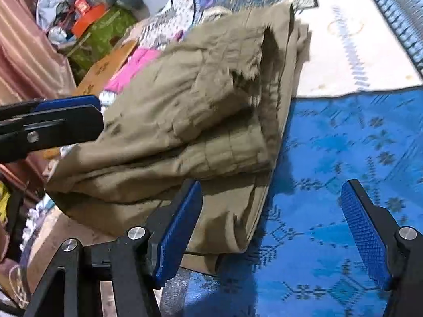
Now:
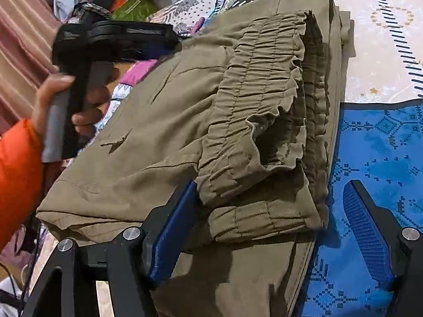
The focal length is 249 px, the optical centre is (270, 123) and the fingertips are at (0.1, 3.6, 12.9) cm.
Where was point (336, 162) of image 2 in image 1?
[287, 138]
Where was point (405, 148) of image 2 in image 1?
[343, 127]
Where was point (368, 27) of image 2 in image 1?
[323, 36]
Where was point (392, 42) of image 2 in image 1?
[342, 48]
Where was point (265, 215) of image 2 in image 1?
[228, 152]
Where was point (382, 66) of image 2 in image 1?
[331, 68]
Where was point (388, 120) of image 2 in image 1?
[331, 107]
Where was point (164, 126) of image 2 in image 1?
[153, 104]
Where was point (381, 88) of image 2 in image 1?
[328, 85]
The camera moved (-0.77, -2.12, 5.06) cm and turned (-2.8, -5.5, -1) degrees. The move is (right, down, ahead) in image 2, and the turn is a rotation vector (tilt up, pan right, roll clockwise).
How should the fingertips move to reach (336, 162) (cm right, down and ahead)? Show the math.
In image 1: (287, 138)
Lens distortion: small
Without the rotation = (287, 138) rotated by (2.8, 5.5, 1) degrees = (311, 126)
Parallax in y = 126 - 162 = -36 px
Pixels from centre = 126 - 123 = 3 px
Depth = (focal length · move down - pixels from centre · move ahead) / parallax = (249 · (-2.12) - 3 · 5.06) / (-36) = (-527.88 - 15.18) / (-36) = -543.06 / (-36) = 15.1 cm
Right of the camera ≈ 4.2 cm
Down from the camera ≈ 2.5 cm
Offset = (right, down, depth) - fingertips = (4.2, 2.5, 15.1) - (0.1, 3.6, 12.9) = (4.1, -1.1, 2.2) cm
Between the fingers? no
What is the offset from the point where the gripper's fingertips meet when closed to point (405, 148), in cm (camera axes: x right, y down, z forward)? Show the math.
In image 1: (343, 127)
Lens distortion: too large to triangulate
Estimated depth ≈ 14.4 cm
Right of the camera ≈ 8.8 cm
Down from the camera ≈ 1.6 cm
Offset = (right, down, depth) - fingertips = (8.8, 1.6, 14.4) - (0.1, 3.6, 12.9) = (8.7, -2.0, 1.5) cm
Between the fingers? no
